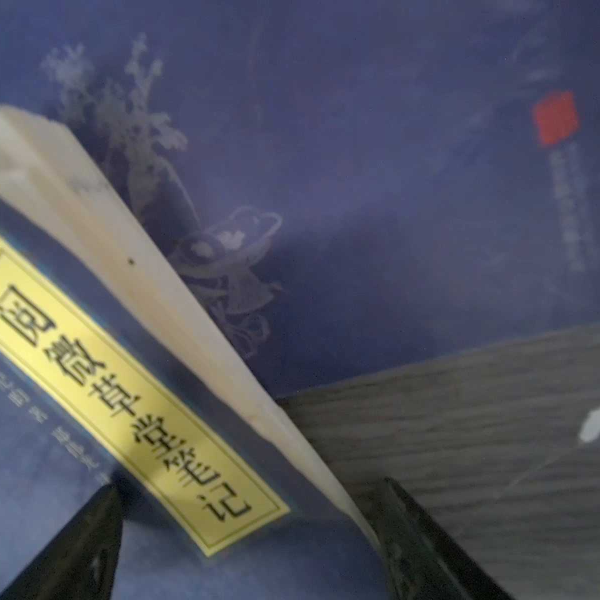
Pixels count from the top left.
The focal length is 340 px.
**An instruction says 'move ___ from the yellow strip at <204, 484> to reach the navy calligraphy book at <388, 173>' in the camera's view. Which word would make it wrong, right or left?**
Left.

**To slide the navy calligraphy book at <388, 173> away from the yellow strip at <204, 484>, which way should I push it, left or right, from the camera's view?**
Right.

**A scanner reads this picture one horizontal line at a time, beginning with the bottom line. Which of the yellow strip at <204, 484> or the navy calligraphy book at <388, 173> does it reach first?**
The yellow strip.

